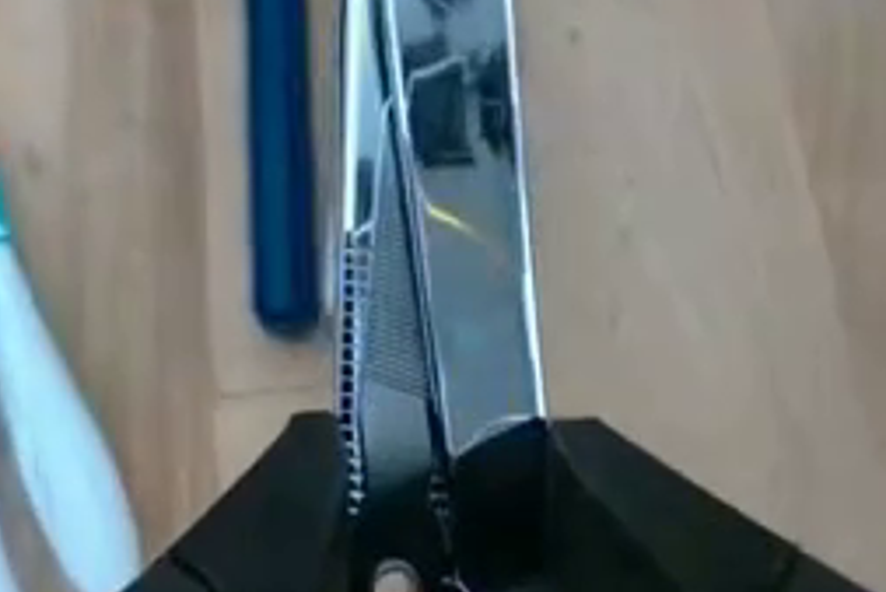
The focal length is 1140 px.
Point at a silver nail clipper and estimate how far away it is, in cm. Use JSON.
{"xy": [439, 366], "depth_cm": 9.5}
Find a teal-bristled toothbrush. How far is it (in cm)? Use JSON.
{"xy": [64, 464], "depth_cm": 16.3}
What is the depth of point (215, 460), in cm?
17.1
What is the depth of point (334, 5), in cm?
19.1
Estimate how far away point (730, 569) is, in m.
0.07
